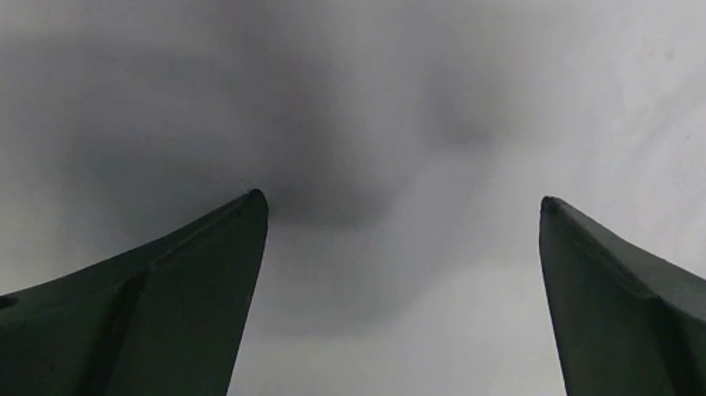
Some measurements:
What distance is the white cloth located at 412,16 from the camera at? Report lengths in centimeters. 14.9
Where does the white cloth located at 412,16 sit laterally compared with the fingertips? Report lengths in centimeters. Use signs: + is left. -0.3
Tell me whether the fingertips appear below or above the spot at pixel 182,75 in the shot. below
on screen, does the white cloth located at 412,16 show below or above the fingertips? above
